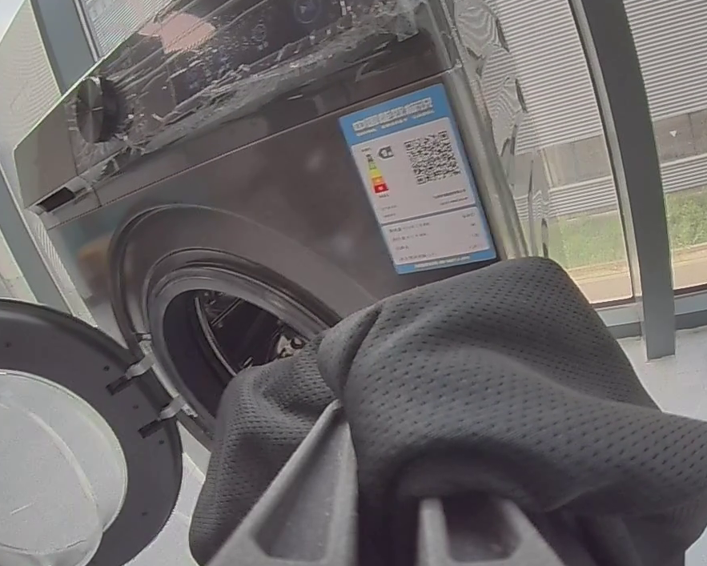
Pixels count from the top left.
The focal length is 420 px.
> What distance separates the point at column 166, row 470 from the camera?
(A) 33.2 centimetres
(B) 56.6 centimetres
B
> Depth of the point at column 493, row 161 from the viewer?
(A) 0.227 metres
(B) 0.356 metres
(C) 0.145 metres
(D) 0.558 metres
A
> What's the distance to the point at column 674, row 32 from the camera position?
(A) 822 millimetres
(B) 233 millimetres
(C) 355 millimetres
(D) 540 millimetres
D
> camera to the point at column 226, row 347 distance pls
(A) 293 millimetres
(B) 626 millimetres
B
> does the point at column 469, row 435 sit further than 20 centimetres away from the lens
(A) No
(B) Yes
A
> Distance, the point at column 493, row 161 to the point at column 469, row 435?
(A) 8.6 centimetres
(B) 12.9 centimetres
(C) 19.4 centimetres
C
